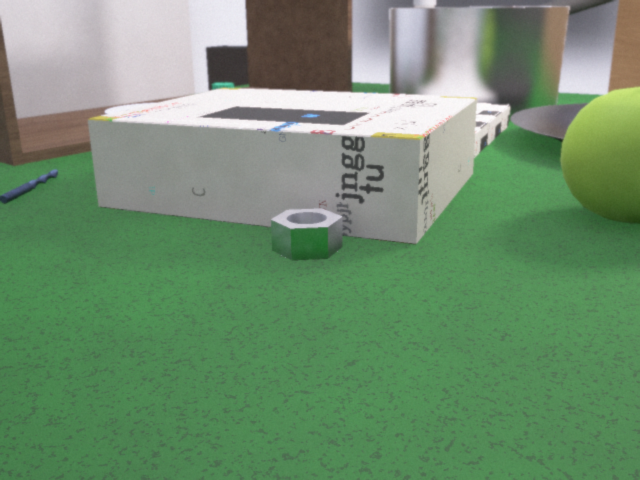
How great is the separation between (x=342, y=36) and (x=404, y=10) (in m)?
0.137

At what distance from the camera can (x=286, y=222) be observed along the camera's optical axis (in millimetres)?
340

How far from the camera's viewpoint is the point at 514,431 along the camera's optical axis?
0.659 ft

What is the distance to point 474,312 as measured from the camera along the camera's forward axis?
10.95 inches

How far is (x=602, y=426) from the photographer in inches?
7.98

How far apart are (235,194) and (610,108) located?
210 mm

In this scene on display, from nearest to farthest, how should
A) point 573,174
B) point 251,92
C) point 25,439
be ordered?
point 25,439
point 573,174
point 251,92

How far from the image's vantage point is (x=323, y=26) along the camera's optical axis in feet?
2.838

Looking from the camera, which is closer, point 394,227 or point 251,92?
point 394,227

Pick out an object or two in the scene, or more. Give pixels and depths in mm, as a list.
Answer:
- nut (307, 235): 333 mm
- pot (482, 52): 694 mm

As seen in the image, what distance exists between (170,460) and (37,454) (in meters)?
0.039

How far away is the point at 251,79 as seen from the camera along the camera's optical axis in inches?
38.24

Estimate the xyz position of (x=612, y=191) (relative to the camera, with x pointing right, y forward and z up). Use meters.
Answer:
(0.155, 0.359, 0.026)

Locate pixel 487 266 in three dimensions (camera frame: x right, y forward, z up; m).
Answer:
(0.081, 0.326, -0.013)

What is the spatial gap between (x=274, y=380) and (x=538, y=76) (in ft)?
1.929

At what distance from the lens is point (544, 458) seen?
0.189 m

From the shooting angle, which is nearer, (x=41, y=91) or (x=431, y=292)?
(x=431, y=292)

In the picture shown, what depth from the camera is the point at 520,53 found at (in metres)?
0.697
